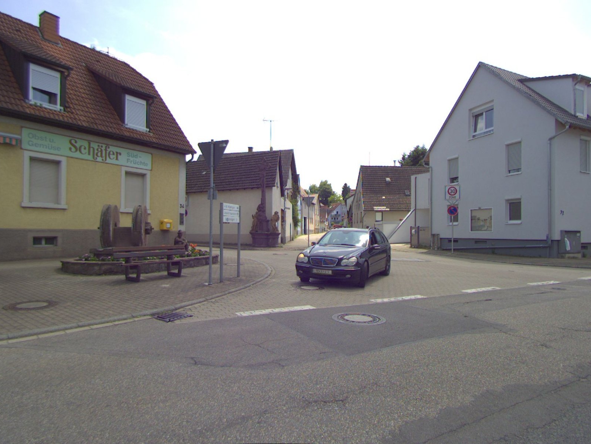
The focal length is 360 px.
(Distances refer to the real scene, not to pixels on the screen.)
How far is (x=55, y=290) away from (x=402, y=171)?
4651 cm

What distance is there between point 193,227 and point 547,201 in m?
22.7

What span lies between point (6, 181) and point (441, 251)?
69.0 feet

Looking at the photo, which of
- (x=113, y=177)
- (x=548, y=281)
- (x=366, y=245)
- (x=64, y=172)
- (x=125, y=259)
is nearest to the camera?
(x=125, y=259)

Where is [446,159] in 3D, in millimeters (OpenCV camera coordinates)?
(10356, -4151, 25616)

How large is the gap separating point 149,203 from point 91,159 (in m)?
2.95

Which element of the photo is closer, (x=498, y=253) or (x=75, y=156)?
(x=75, y=156)

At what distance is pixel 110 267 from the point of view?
9294mm

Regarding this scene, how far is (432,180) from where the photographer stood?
2675 cm

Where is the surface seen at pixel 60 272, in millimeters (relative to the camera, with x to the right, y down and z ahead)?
(-6092, 1267, 9115)

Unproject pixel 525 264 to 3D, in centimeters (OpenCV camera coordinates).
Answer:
(917, 164, 1497)

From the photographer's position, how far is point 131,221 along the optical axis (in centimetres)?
1050

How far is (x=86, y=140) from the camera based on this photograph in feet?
44.6

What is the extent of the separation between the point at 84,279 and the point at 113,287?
1251 millimetres

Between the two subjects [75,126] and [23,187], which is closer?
[23,187]

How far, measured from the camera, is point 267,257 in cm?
1521

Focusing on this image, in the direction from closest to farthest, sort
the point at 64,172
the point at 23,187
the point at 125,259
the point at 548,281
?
the point at 125,259
the point at 548,281
the point at 23,187
the point at 64,172

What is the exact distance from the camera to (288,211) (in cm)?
3988

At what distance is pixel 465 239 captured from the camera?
24.0 meters

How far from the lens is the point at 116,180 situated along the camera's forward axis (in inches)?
574

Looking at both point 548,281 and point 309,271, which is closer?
point 309,271

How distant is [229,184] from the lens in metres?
26.4

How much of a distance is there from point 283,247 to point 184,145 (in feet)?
27.8
